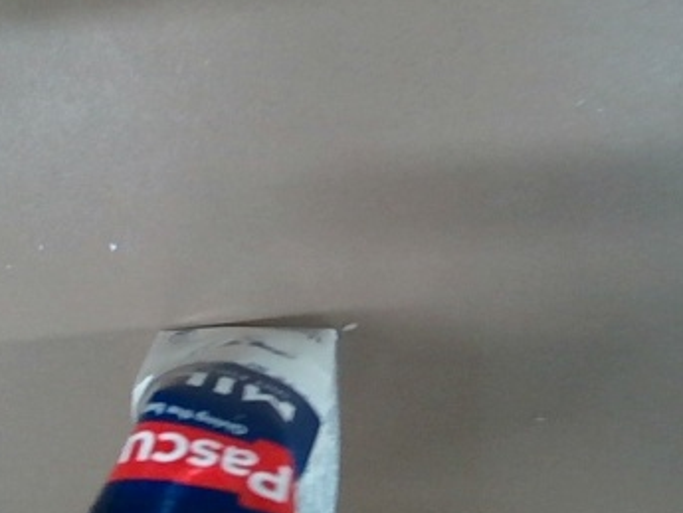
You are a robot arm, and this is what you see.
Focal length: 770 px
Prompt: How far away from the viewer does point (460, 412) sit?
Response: The depth is 13.3 inches.

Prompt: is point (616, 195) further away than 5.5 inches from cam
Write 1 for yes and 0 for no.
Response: 1

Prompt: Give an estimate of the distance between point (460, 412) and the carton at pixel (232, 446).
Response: roughly 7.4 inches

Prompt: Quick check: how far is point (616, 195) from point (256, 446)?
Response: Straight line: 8.5 inches.

